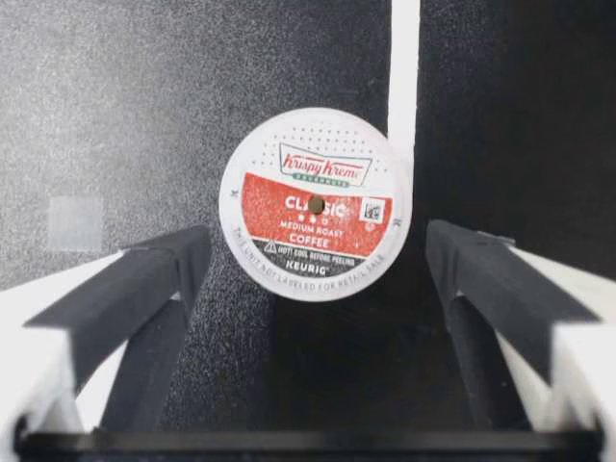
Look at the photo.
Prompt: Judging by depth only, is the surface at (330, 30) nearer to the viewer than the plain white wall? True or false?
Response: No plain white wall in view, so I can't say.

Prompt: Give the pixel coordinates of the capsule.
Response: (316, 204)

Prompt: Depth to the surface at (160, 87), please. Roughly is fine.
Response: 8 inches.

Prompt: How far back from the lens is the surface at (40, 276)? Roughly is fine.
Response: 8 inches.

